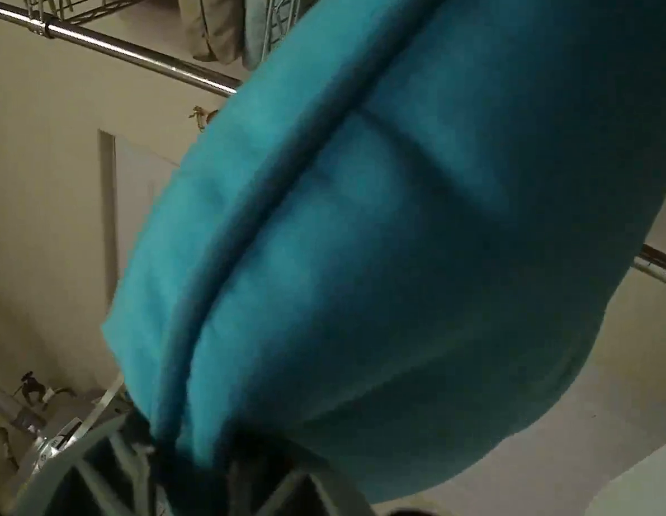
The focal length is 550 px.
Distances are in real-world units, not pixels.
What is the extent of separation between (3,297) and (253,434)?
269.2cm

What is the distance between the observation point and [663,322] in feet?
3.722

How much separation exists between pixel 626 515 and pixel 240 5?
0.713 m

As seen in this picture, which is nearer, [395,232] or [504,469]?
[395,232]

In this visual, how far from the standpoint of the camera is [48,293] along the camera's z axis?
6.918 ft

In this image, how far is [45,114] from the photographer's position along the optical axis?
1524 millimetres

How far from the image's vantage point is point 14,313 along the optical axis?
234.6cm

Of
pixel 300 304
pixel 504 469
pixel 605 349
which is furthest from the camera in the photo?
pixel 504 469

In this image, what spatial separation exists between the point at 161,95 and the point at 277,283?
4.433ft

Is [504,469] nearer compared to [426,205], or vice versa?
[426,205]

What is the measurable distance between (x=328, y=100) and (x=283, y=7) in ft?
1.935

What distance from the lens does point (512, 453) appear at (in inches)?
59.60

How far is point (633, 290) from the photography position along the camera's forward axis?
1.126m

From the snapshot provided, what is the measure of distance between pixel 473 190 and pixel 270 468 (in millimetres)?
60

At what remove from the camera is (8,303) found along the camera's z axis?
91.74 inches

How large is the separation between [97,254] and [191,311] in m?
1.868

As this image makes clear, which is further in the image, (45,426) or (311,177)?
(45,426)

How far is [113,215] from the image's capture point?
5.595ft

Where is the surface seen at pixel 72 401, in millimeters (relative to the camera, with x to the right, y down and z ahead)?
(-1050, 601, 2079)

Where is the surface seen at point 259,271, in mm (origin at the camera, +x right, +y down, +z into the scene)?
(-12, 2, 94)

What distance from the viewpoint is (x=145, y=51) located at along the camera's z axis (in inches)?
26.03

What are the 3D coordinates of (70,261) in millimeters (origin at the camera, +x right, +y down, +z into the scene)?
(-964, 9, 1901)

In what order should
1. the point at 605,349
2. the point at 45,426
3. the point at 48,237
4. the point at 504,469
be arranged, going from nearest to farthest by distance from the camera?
the point at 605,349 → the point at 504,469 → the point at 48,237 → the point at 45,426
